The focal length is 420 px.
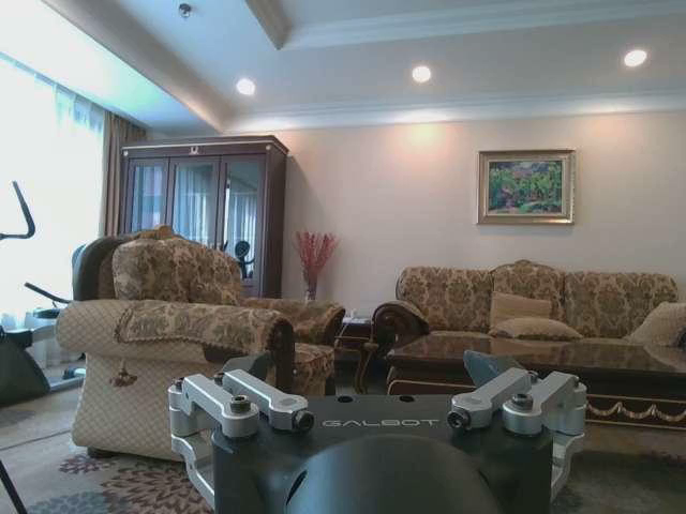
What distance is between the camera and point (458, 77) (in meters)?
3.48

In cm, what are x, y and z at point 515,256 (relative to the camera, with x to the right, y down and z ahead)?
(147.7, -5.6, 364.2)

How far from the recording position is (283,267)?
4.08 meters

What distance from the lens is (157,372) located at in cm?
171.2

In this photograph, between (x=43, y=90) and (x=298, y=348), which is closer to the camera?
(x=298, y=348)

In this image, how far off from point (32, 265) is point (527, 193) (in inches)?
163.73

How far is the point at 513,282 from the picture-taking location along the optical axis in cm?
336.4

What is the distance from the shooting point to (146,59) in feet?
10.40

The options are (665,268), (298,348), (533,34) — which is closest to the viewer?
(298,348)

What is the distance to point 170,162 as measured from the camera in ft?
13.00

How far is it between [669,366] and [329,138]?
3.28 meters

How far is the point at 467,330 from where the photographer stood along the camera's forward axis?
3.32m

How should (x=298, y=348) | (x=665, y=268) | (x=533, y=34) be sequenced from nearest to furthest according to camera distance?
(x=298, y=348)
(x=533, y=34)
(x=665, y=268)

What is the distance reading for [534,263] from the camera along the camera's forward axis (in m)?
3.47

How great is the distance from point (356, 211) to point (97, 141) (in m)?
2.56

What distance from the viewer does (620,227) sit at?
3.47m

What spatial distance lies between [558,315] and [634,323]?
1.640ft

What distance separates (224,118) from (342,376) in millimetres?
2843

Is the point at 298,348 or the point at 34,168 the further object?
the point at 34,168

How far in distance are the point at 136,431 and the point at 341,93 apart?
3206 mm

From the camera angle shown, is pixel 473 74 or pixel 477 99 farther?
pixel 477 99

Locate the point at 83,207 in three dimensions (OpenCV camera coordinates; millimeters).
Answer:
(-2389, -511, 3833)

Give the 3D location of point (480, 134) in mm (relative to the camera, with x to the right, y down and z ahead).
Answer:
(1226, -1157, 3779)
